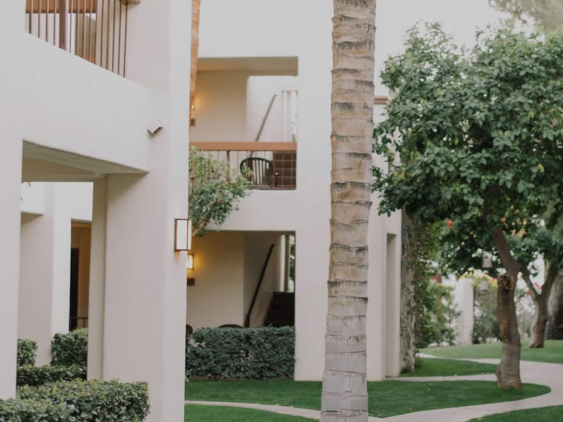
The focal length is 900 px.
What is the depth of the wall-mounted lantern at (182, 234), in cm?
779.7
